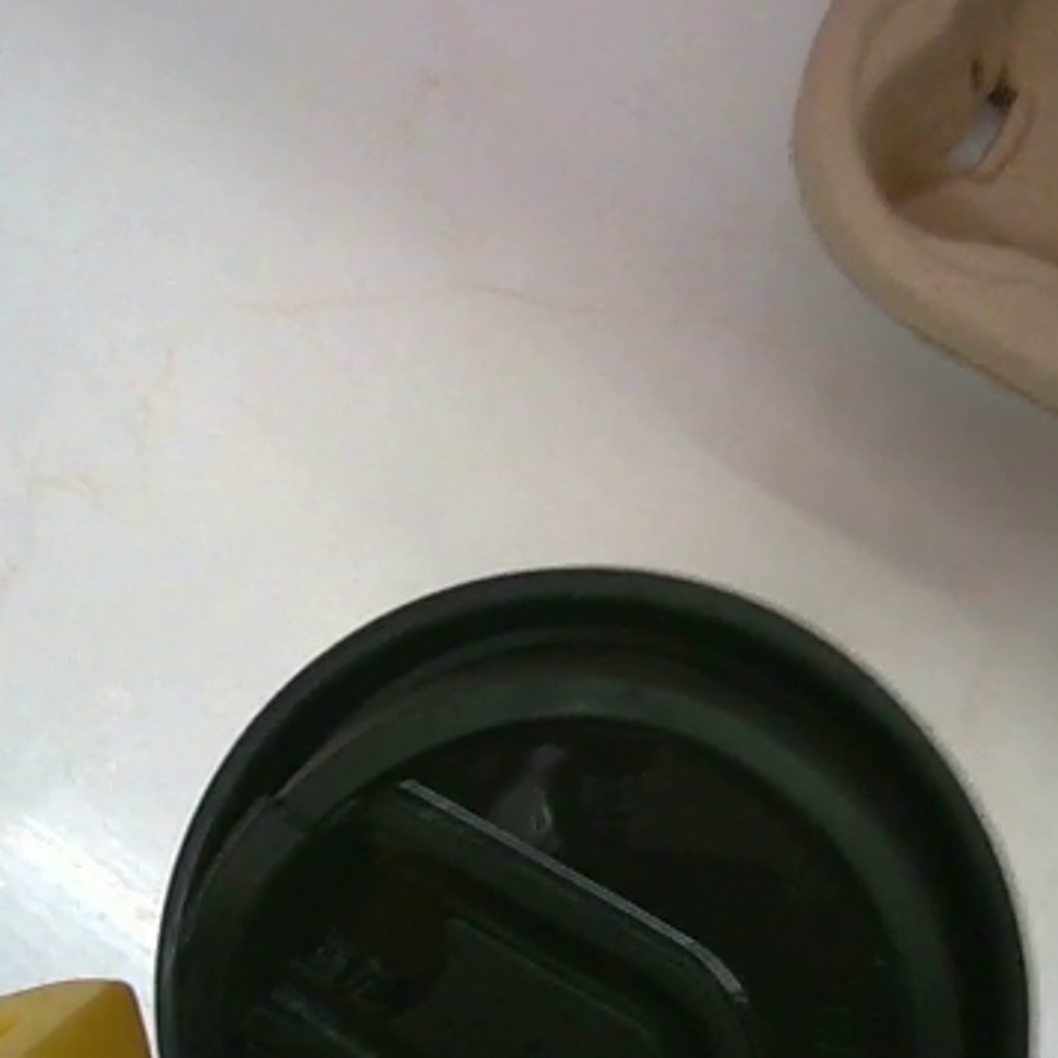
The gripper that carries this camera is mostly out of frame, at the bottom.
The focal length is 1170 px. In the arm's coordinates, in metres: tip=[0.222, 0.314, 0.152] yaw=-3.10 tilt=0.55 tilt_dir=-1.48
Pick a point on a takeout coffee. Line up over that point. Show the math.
Takeout coffee: pixel (591, 955)
Going straight down, the gripper lands at: (638, 1013)
Error right in the image: about -0.005 m
Error up in the image: about 0.005 m
Image right, in the arm's axes = (cos(yaw), sin(yaw)) = (cos(-3.10), sin(-3.10)) = (-0.999, -0.042)
Image up, in the arm's axes = (-sin(yaw), cos(yaw)) = (0.042, -0.999)
Move = error right * image right + error up * image up = -0.005 * (-0.999, -0.042) + 0.005 * (0.042, -0.999) = (0.005, -0.005) m
New position = tip + move = (0.222, 0.314) + (0.005, -0.005) = (0.227, 0.309) m
Distance to move = sqrt(0.005^2 + (-0.005)^2) = 0.007 m
Lined up before the move (within 0.02 m)? 0.007 < 0.02, so yes
